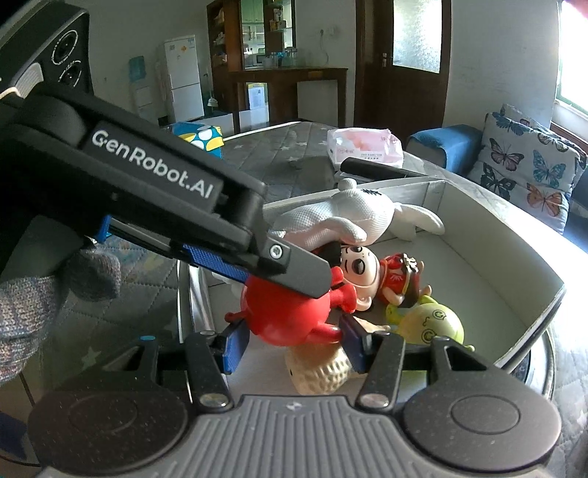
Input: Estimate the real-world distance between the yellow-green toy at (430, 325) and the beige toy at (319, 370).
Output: 0.075m
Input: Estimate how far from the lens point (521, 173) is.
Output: 0.969m
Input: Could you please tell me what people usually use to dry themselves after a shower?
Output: A towel
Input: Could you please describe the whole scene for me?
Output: A black gripper is reaching into an open, pale bin that holds several small toys, with a red one between its fingers. The bin rests on a grey quilted cover, and a cushion lies off to the right. In the background there are a wooden door, a white fridge and some wooden furniture.
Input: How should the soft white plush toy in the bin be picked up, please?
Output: Gently, by its body
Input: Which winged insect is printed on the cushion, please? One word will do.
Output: Butterfly
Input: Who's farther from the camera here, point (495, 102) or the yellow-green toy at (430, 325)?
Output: point (495, 102)
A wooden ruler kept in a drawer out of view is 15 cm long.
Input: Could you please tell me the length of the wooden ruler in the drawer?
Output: 15 cm
